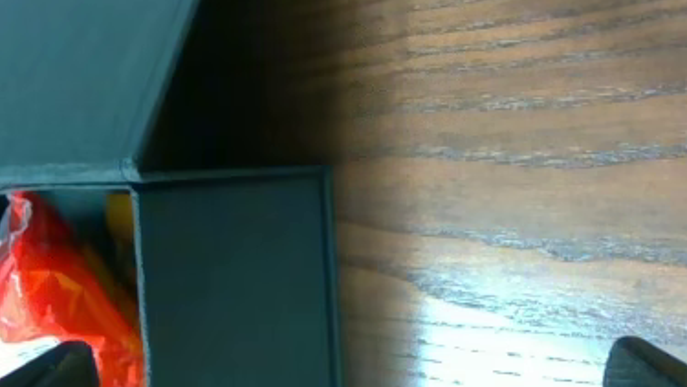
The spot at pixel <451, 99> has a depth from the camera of 18.2cm.
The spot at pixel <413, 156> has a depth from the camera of 19.1cm.
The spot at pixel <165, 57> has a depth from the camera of 15.5cm.
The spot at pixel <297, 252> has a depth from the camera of 19.5cm.
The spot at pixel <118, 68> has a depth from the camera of 16.6cm.
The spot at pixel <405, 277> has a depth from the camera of 19.6cm.
